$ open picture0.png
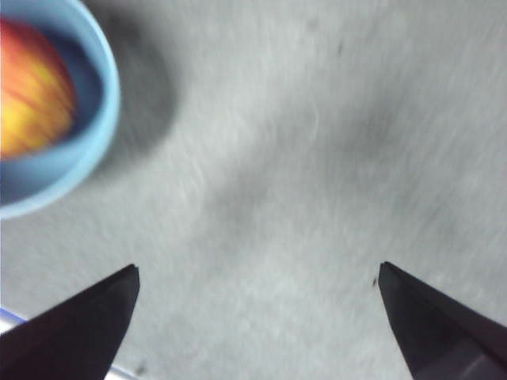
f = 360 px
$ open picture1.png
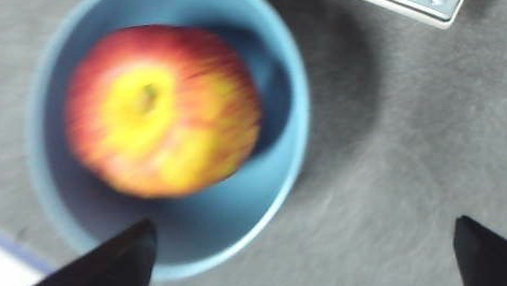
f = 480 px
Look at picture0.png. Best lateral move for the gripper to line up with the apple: left.
